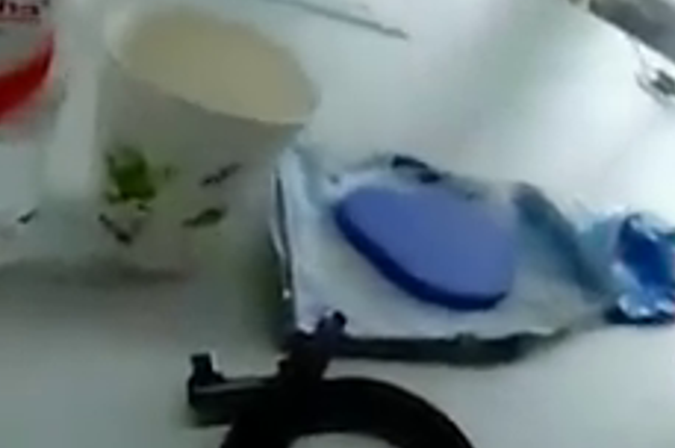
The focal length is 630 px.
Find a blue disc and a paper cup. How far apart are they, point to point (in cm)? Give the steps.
Blue disc: pixel (431, 243), depth ≈ 29.6 cm
Paper cup: pixel (163, 184), depth ≈ 19.3 cm
Offset in the image plane ≈ 11.2 cm
Depth offset = 29.6 - 19.3 = 10.3 cm
Distance = √(offset in the image plane² + depth offset²) = √(11.2² + 10.3²) = 15.2 cm
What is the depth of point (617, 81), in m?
0.85
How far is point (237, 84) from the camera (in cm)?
22.5
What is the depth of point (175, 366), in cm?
20.6
